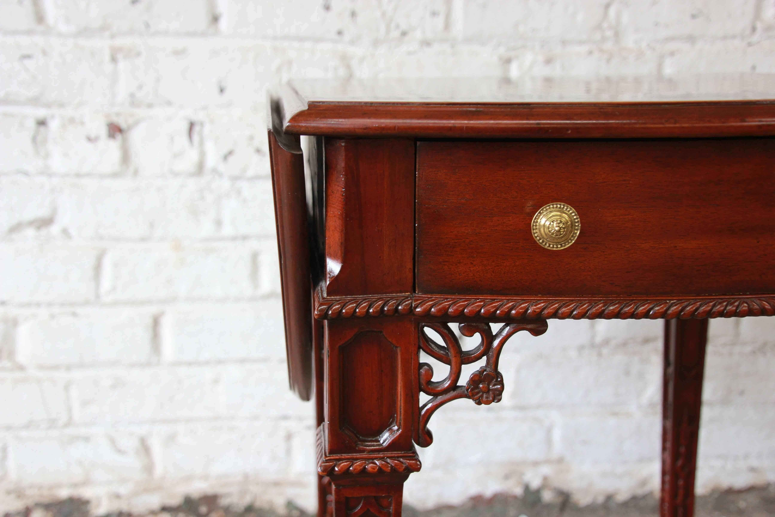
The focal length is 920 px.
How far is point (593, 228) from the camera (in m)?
0.544
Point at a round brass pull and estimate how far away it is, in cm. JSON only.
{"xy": [556, 226], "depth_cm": 54.2}
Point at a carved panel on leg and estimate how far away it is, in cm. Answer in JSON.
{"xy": [370, 386], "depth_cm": 57.2}
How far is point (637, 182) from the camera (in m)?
0.539
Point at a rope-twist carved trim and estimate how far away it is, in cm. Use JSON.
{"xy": [370, 466], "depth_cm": 57.4}
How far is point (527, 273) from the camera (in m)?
0.552
